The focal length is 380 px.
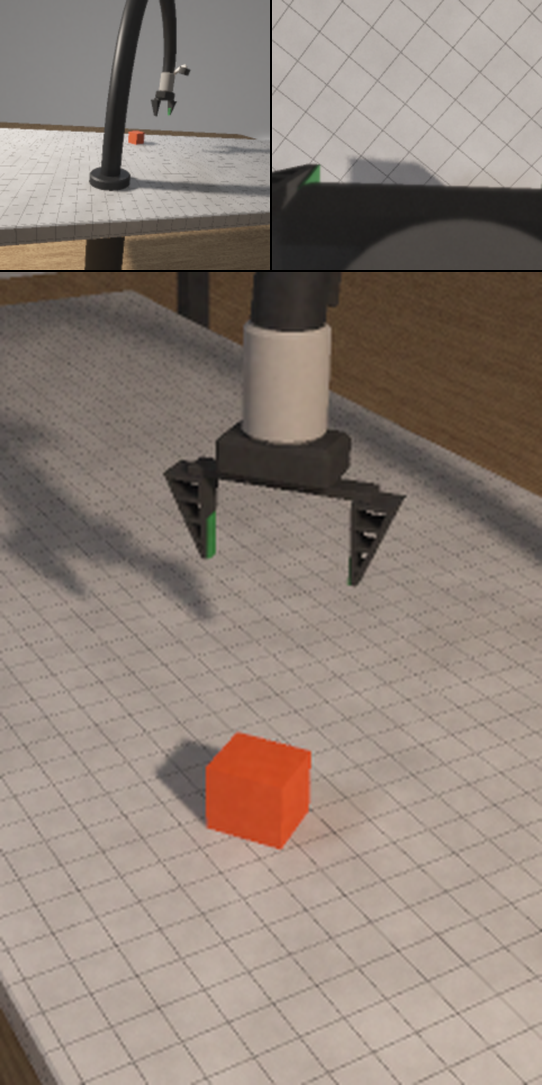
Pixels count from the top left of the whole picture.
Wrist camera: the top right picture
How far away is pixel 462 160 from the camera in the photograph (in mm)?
287

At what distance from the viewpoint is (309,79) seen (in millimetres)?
274

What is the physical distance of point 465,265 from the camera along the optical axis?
5.0cm

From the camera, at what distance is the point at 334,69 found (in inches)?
10.71

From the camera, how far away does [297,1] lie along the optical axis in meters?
0.262

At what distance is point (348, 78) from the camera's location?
0.273m
